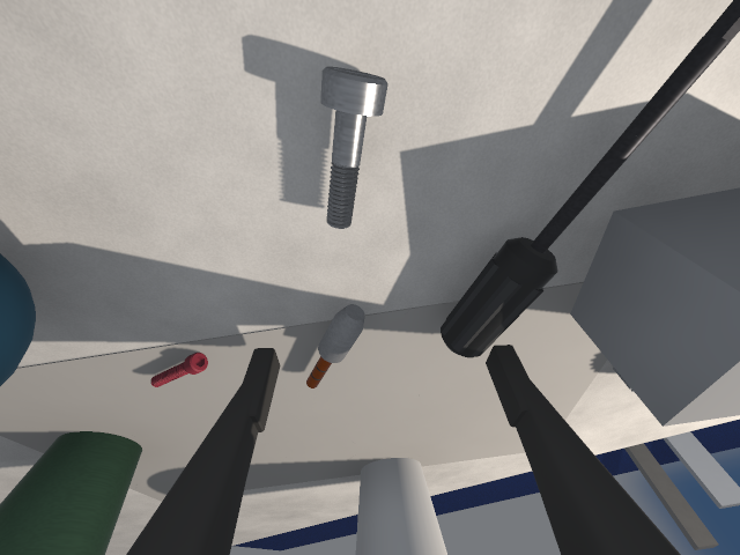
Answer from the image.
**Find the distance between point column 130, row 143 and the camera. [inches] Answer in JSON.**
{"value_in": 3.1}

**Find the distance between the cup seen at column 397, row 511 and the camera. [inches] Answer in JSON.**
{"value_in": 8.4}

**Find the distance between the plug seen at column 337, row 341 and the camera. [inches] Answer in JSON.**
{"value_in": 4.7}

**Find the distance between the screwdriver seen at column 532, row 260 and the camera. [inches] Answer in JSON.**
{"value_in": 3.6}

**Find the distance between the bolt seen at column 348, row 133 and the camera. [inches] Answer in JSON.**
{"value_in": 2.7}

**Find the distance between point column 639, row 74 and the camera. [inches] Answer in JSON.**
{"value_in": 3.0}

